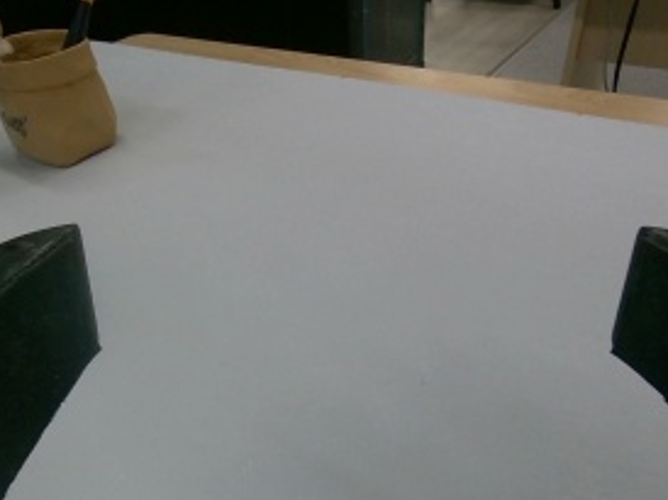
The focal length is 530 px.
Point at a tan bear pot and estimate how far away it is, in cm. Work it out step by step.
Location: (54, 108)
Edge pixels: (0, 116), (97, 78)
Size in the image = √((97 - 0)² + (116 - 78)²) = 104 px
Actual size ≈ 7.4 cm
Distance from the camera = focal length · actual size / size in the image = 530 · 7.4 / 104 = 37.7 cm
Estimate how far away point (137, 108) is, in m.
0.461
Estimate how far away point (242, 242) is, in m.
0.294
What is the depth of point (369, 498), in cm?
17.5
